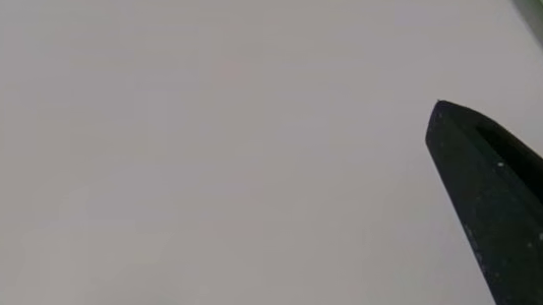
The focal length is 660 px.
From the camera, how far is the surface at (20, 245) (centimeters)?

28.7 centimeters

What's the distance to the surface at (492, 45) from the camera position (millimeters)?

361 millimeters

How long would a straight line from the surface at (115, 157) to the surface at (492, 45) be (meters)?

0.200 meters

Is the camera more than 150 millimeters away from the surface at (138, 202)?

yes

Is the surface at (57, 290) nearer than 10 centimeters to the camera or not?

no

